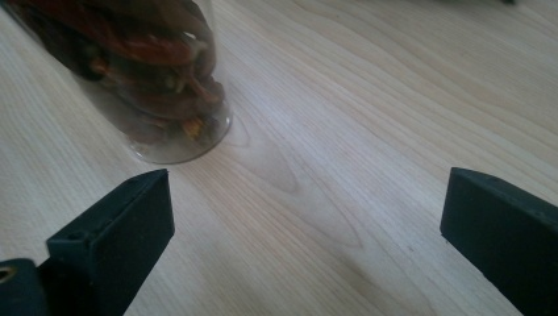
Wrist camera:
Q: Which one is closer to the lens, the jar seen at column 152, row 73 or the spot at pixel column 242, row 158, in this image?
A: The jar seen at column 152, row 73
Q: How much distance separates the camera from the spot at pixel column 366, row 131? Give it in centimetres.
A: ~16.0 cm
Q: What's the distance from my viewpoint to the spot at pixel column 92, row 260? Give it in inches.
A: ~2.1 in
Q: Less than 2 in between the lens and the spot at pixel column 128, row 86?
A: No
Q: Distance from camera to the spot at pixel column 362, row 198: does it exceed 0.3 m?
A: No
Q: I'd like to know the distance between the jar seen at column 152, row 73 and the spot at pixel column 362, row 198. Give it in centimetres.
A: ~10.8 cm
